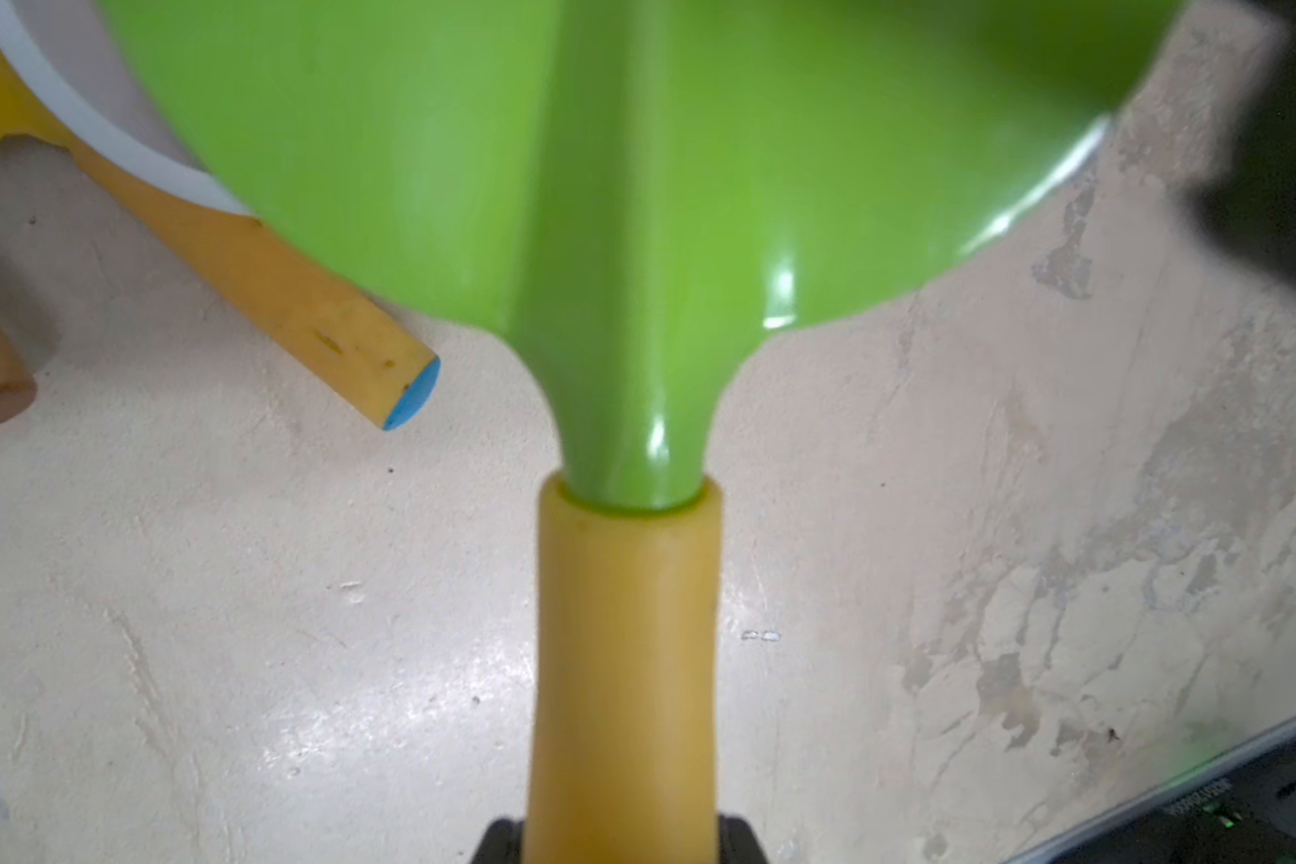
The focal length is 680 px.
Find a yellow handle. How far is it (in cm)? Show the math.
Location: (623, 825)
Edges: (530, 783), (715, 788)
Apparent span = √((715 - 530)² + (788 - 783)²) = 185 px
Actual span ≈ 1.8 cm
Depth = focal length × actual span / apparent span = 680 × 1.8 / 185 = 6.6 cm
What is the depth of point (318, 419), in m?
0.203
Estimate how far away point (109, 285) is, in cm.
18.3
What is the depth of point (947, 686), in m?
0.290
